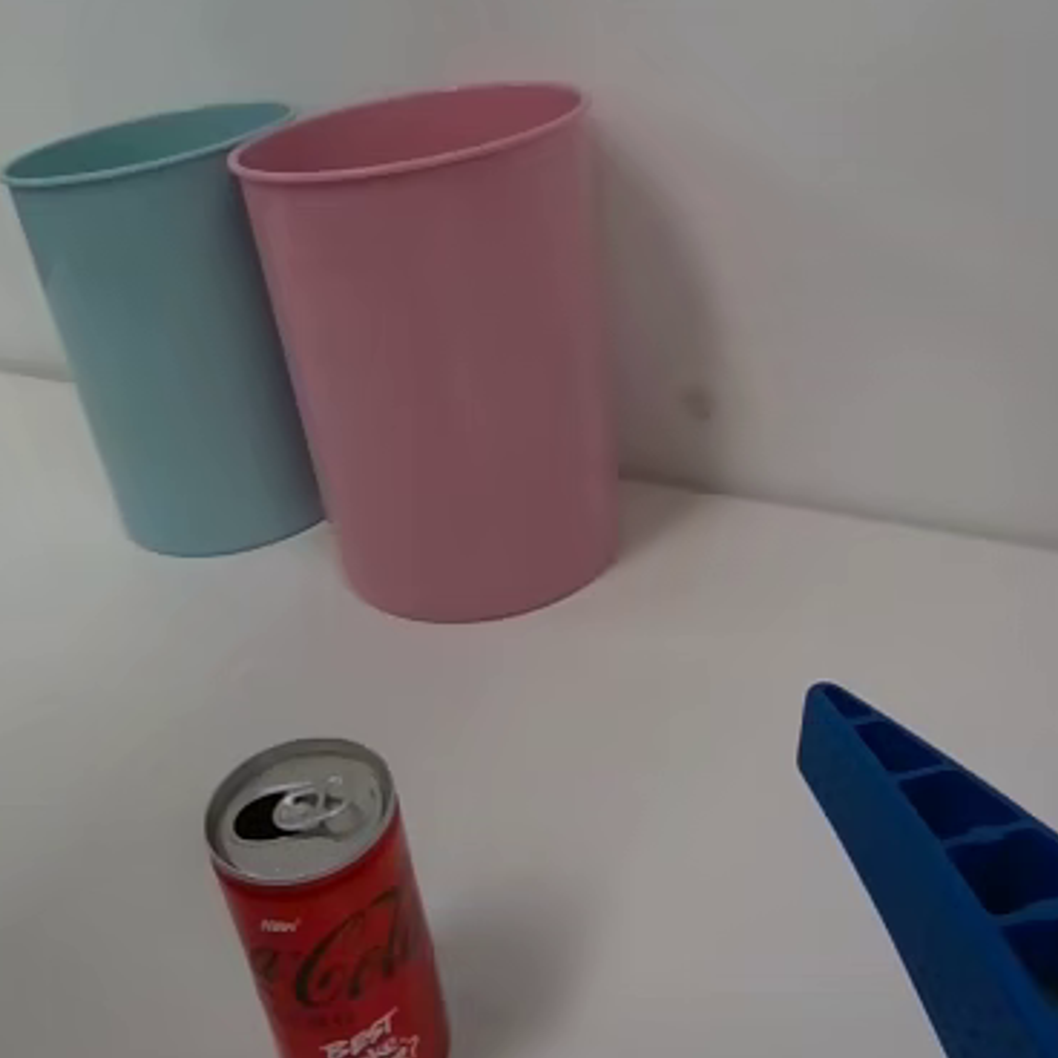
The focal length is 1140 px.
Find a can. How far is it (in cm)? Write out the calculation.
Position in the image: (326, 970)
Edges: (244, 956), (423, 913)
Size in the image = √((423 - 244)² + (956 - 913)²) = 184 px
True size ≈ 4.9 cm
Depth = focal length · true size / size in the image = 1140 · 4.9 / 184 = 30.4 cm
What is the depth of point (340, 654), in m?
0.53
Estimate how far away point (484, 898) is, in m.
0.39
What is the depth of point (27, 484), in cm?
76.4
